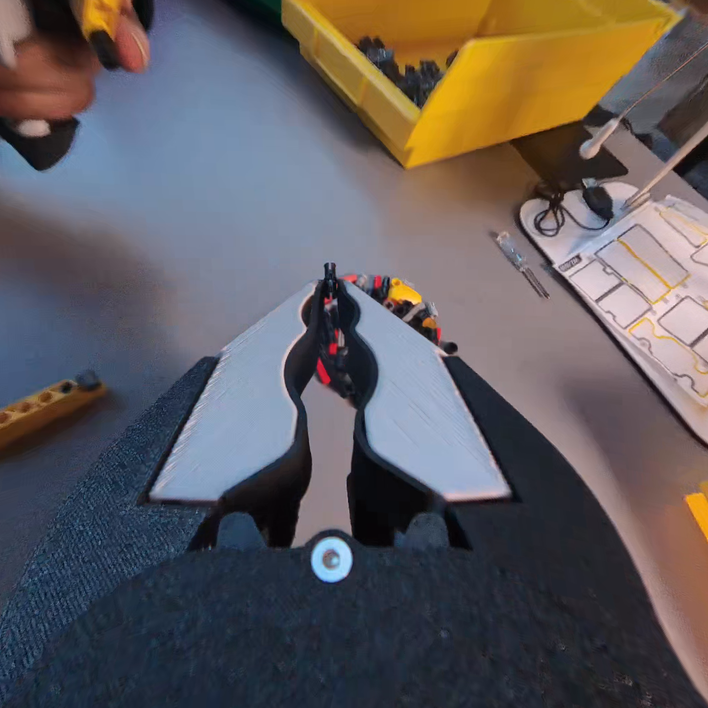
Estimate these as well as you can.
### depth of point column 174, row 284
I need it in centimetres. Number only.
21.0

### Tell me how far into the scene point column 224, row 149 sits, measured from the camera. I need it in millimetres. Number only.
268

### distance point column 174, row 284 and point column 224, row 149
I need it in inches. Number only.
5.2

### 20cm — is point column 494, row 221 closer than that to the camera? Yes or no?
no

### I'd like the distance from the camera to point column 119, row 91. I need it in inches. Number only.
10.6

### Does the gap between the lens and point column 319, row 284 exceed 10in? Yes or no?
no

